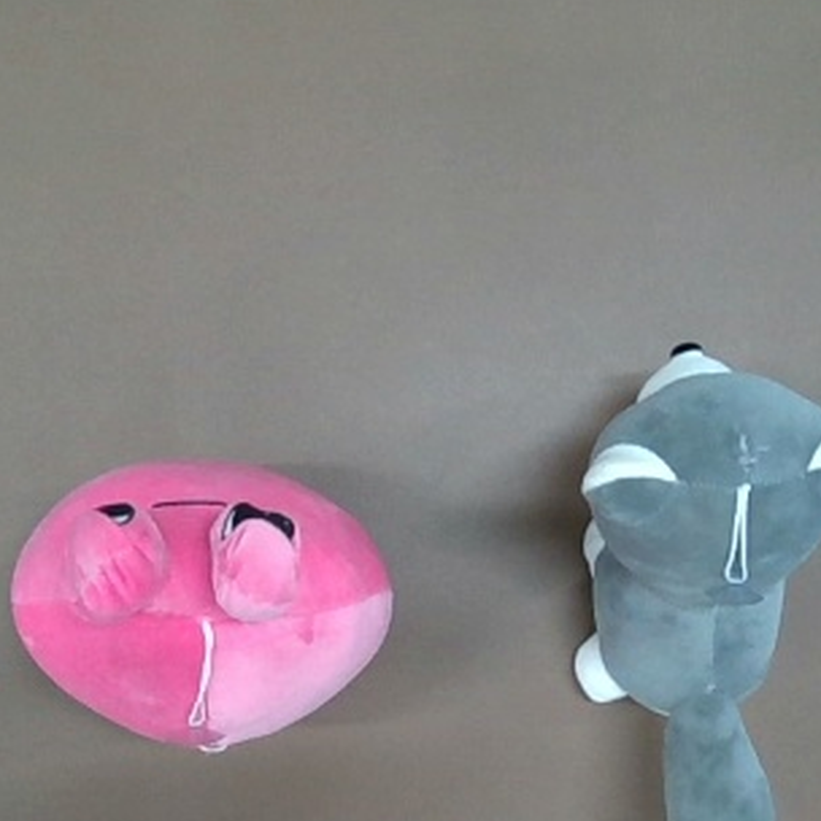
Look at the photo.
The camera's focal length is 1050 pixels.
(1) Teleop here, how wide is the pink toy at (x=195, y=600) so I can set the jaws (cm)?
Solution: ~17.0 cm
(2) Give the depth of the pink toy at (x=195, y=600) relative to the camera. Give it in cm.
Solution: ~45.8 cm
